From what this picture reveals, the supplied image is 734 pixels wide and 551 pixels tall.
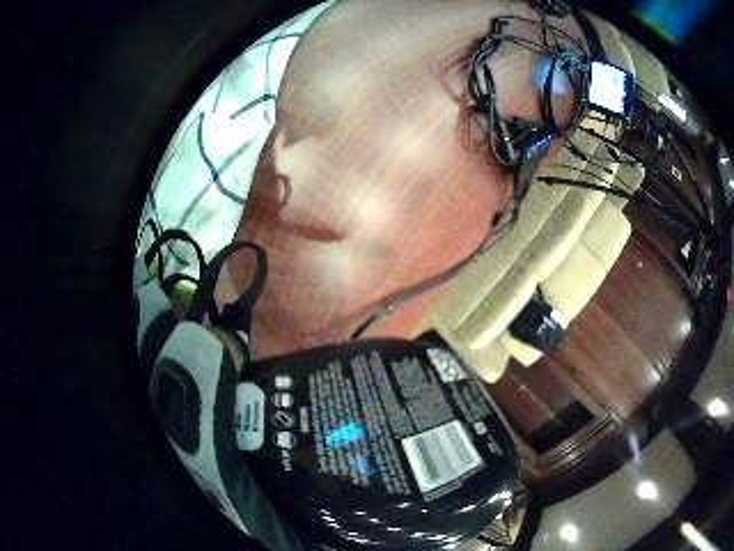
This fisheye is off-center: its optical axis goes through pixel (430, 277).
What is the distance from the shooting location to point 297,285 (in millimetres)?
150

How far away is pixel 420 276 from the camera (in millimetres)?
252

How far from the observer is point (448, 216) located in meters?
0.21

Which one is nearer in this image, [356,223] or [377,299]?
[356,223]

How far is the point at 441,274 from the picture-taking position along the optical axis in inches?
10.88

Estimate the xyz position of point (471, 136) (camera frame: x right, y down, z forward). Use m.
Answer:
(0.041, -0.143, 0.152)

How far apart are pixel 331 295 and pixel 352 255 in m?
0.05

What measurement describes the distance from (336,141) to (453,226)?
16.3 cm

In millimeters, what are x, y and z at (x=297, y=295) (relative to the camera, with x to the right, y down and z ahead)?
(-132, 17, 155)

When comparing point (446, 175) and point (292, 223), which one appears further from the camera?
point (446, 175)

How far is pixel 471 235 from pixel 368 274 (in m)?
0.15

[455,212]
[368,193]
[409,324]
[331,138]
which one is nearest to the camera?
[331,138]

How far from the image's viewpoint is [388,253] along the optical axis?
0.643 feet

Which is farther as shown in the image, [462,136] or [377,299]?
[377,299]

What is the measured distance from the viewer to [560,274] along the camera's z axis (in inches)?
34.28

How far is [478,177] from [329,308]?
0.748 ft

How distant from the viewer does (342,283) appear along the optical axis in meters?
0.18

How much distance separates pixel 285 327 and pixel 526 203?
105.6 centimetres

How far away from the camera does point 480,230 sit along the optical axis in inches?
10.60

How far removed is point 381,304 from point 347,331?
0.203 feet

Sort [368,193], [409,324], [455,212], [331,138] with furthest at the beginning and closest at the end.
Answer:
1. [409,324]
2. [455,212]
3. [368,193]
4. [331,138]

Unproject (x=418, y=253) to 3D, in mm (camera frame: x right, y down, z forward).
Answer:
(-14, -29, 222)

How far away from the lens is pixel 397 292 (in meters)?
0.24
